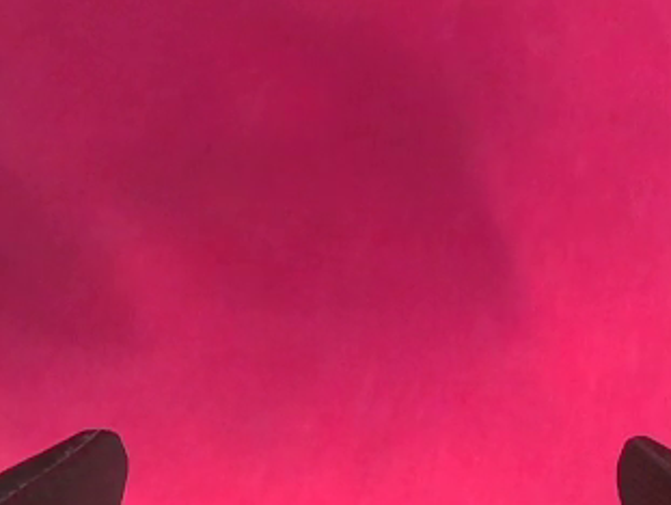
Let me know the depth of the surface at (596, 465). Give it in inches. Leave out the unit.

8

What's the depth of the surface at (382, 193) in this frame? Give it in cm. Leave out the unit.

16

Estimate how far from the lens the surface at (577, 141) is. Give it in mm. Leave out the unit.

163

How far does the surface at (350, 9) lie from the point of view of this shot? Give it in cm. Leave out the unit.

15

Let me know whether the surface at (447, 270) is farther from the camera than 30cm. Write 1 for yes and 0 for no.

0

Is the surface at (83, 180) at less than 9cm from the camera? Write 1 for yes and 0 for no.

0

